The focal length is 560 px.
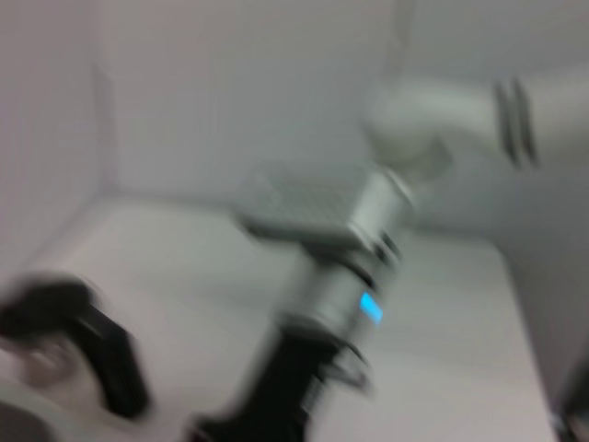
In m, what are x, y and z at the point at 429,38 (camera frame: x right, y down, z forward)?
(0.175, -0.232, 0.702)

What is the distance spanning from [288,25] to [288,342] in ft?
1.52

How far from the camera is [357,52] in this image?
0.72m

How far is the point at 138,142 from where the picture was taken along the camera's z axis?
802 mm

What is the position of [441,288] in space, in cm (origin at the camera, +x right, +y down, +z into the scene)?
(18.8, 7.9, 69.3)

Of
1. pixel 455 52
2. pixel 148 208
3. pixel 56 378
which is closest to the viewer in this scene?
pixel 56 378

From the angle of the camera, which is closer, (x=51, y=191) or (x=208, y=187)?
(x=51, y=191)

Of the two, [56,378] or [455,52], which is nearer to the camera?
[56,378]

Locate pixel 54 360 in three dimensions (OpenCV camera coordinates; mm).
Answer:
(-197, 115, 477)

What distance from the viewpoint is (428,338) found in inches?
24.12

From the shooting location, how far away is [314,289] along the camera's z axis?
389mm

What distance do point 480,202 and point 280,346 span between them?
519 mm

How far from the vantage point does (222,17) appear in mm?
705

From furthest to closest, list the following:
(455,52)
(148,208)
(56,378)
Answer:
(148,208)
(455,52)
(56,378)

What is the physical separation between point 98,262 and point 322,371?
1.382ft

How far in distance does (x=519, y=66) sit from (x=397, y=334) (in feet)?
1.22

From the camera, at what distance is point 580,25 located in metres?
0.68

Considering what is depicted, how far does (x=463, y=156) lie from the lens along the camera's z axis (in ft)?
2.52

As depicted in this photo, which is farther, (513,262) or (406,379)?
(513,262)

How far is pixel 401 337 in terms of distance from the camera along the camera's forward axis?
0.61 meters

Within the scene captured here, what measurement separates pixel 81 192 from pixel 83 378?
35.1cm

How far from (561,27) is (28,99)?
62.9 cm

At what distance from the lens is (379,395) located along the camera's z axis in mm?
537
